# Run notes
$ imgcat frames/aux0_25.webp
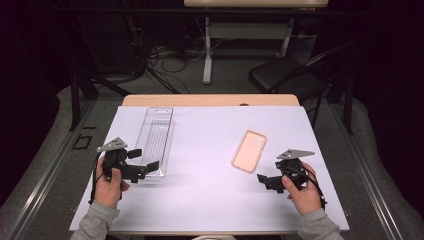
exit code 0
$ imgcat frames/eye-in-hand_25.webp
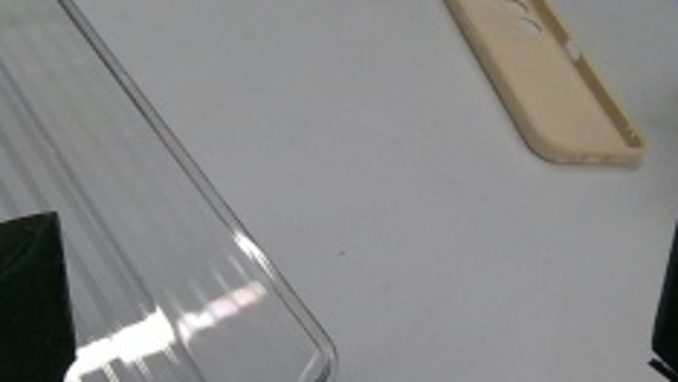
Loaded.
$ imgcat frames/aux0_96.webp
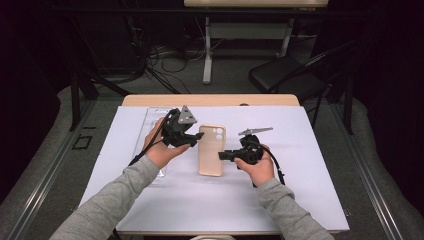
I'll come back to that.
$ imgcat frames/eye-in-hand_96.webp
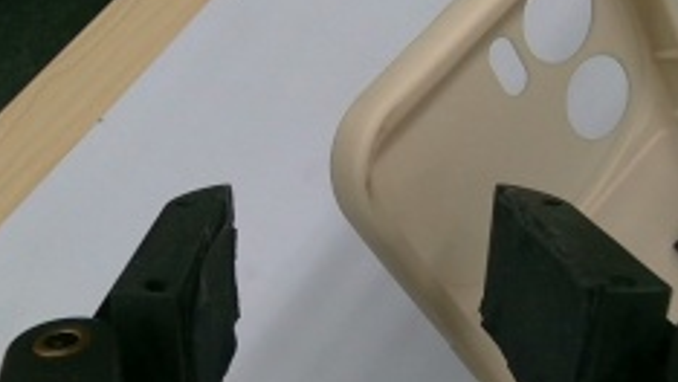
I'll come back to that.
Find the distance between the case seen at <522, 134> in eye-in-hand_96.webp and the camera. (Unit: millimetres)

Around 145 mm.

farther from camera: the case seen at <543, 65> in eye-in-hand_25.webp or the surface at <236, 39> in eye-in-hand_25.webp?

The farther one is the case seen at <543, 65> in eye-in-hand_25.webp.

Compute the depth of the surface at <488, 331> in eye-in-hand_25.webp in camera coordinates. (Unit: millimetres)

It's about 261 mm away.

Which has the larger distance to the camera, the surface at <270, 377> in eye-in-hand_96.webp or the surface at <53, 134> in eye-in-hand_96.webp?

The farther one is the surface at <53, 134> in eye-in-hand_96.webp.

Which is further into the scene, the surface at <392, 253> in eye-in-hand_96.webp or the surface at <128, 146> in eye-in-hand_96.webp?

I think the surface at <128, 146> in eye-in-hand_96.webp.

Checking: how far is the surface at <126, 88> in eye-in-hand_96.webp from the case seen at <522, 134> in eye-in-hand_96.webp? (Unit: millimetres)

Roughly 319 mm in a straight line.

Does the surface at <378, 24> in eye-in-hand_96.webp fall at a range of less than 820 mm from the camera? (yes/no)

Yes.

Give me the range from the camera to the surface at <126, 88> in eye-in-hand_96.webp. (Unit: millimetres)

The surface at <126, 88> in eye-in-hand_96.webp sits about 405 mm away.

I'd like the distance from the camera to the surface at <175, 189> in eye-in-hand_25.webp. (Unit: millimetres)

It's about 257 mm away.

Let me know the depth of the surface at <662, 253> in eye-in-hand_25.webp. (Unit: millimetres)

Its depth is about 333 mm.

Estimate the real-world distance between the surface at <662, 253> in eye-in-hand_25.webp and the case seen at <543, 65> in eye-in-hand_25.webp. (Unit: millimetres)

approx 149 mm

